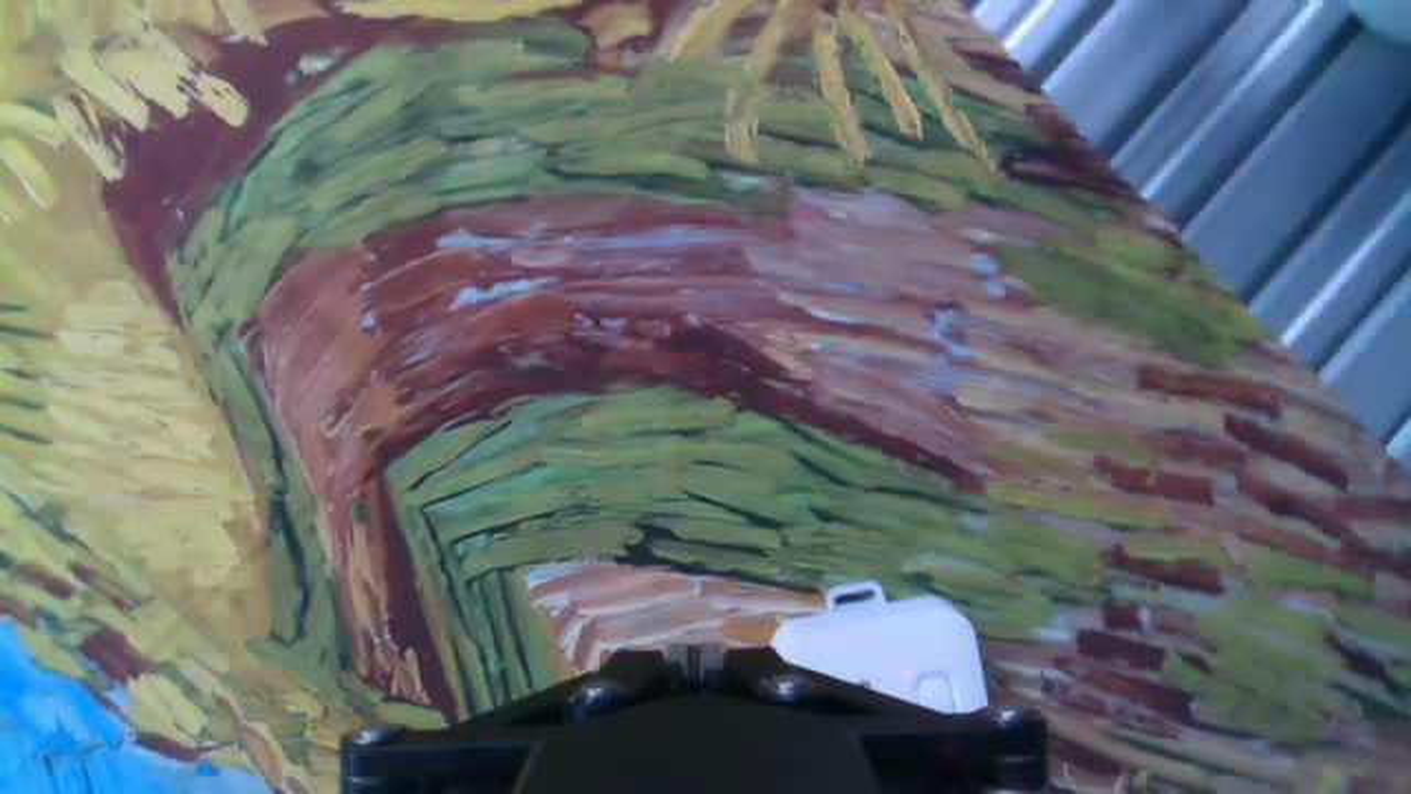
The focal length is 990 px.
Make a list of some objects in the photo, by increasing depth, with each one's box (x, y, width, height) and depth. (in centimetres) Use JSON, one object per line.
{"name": "white plastic key fob", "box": [772, 582, 216, 130], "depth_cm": 35.9}
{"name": "corrugated metal panel", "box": [966, 0, 445, 463], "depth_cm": 39.7}

